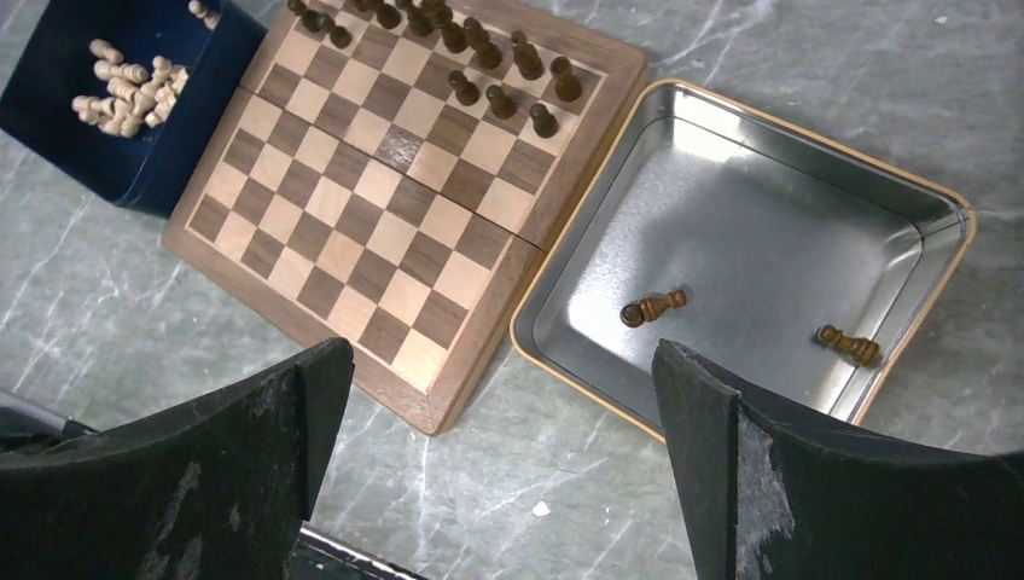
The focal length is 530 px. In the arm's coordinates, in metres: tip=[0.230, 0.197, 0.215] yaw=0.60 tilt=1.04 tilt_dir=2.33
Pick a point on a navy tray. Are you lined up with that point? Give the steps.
Navy tray: pixel (161, 154)
Spot straight below the gripper: (597, 359)
Error right in the picture: about -0.322 m
Error up in the picture: about 0.155 m
Picture right, in the arm's axes = (cos(yaw), sin(yaw)) = (cos(0.60), sin(0.60)) = (0.825, 0.565)
Picture up, in the arm's axes = (-sin(yaw), cos(yaw)) = (-0.565, 0.825)
Move = error right * picture right + error up * picture up = -0.322 * (0.825, 0.565) + 0.155 * (-0.565, 0.825) = (-0.353, -0.054) m
New position = tip + move = (0.230, 0.197) + (-0.353, -0.054) = (-0.123, 0.143) m
Length of the move = sqrt((-0.353)^2 + (-0.054)^2) = 0.357 m
Lined up (within 0.02 m)? 0.357 >= 0.02, so no
